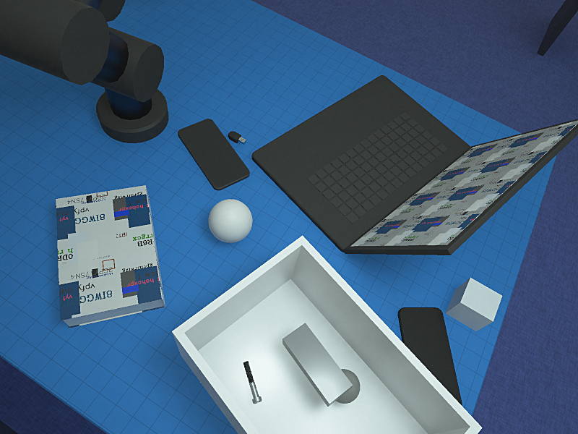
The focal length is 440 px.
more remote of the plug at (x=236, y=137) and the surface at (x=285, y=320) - The plug at (x=236, y=137).
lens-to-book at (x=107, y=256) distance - 62 cm.
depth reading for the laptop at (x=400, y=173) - 79 cm.
